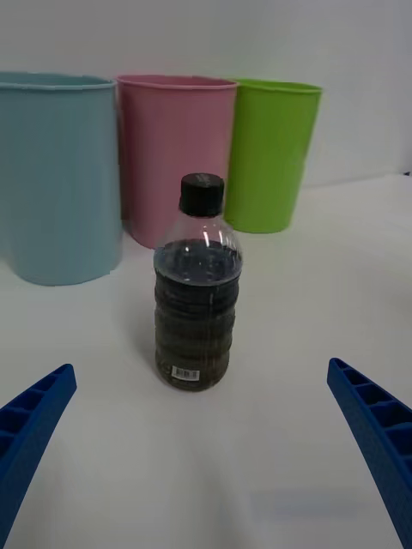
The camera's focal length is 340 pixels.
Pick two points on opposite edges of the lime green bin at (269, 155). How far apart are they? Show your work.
True span ≈ 25.9 cm
Edges: (264, 232), (280, 82)
Span in the image = √((280 - 264)² + (232 - 82)²) = 151 px
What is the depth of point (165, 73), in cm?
50.8
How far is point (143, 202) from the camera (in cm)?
48.1
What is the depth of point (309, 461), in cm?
24.7
